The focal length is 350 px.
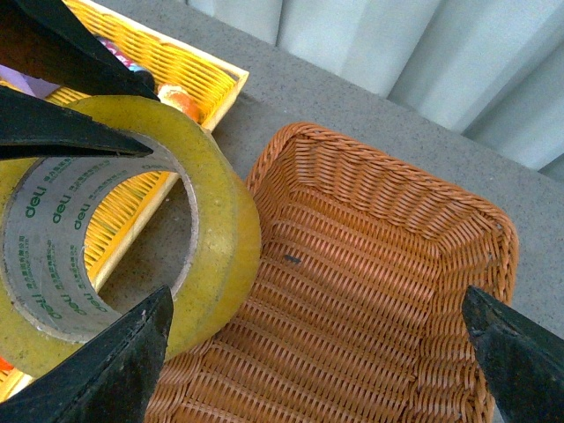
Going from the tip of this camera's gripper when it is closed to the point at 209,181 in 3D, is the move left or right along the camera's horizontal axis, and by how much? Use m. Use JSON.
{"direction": "left", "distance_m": 0.033}

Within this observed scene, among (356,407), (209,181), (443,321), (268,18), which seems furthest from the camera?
(268,18)

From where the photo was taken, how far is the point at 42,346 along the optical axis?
0.121 metres

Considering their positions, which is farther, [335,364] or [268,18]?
[268,18]

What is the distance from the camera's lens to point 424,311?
32.4 centimetres

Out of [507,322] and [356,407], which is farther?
[356,407]

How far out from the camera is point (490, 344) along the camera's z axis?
8.6 cm

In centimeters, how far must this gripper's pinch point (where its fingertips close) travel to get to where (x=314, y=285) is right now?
22.3

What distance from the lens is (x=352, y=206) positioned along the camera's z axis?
0.365 meters

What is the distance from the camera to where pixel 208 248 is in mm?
118

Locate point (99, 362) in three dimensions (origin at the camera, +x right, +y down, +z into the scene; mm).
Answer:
(-35, 28, 67)

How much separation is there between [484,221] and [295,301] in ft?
0.616

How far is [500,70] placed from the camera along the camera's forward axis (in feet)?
1.225

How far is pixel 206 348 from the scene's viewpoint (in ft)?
0.914

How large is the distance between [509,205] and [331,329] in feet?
0.910

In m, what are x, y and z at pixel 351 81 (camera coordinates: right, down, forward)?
(0.092, -0.180, 0.469)

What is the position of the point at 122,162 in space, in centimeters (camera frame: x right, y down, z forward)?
(-7.3, -2.4, 16.0)

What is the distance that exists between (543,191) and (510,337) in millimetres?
453

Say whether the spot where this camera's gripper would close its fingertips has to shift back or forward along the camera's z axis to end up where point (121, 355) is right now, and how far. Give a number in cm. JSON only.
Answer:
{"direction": "back", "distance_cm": 3.0}

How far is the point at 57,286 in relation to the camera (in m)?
0.146

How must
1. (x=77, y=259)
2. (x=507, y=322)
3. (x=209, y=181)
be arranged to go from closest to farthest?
(x=507, y=322) < (x=209, y=181) < (x=77, y=259)

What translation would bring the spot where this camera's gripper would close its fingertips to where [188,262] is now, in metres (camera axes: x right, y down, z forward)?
(-0.040, -0.007, 0.018)

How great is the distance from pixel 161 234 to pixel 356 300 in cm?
19.2

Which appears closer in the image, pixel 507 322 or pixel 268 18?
pixel 507 322

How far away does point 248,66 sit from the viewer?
1.483 ft

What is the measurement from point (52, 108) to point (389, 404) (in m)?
0.300

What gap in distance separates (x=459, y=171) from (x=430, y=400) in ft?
0.888
